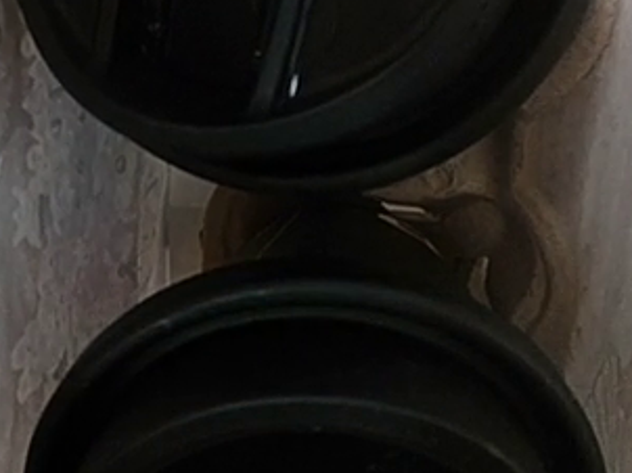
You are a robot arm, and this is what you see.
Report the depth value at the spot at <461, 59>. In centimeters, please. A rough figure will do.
9 cm
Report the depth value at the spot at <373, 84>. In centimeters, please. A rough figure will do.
9 cm
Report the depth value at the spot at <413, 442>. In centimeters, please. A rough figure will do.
7 cm
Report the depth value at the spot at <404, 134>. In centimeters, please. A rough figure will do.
10 cm
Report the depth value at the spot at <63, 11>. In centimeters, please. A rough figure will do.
11 cm
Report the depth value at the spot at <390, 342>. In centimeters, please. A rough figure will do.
8 cm
